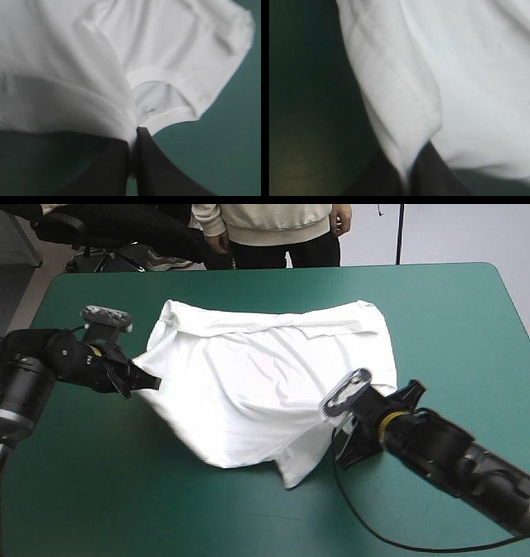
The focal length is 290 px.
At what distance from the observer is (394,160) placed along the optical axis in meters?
0.093

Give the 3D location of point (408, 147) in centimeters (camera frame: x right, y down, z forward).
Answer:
(0.3, 1.7, 10.3)

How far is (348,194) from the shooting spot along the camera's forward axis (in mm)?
76

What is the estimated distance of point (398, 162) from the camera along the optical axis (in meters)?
0.093

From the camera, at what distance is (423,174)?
85 mm

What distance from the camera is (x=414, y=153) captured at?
0.323ft

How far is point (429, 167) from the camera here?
0.291 feet

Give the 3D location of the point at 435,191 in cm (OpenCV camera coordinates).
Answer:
(0.9, 2.4, 7.7)

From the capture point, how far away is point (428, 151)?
0.099 metres

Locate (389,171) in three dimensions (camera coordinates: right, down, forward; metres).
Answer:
(-0.003, 0.021, 0.087)

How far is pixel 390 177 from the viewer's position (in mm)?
84

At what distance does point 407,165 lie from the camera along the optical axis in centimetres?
10.3
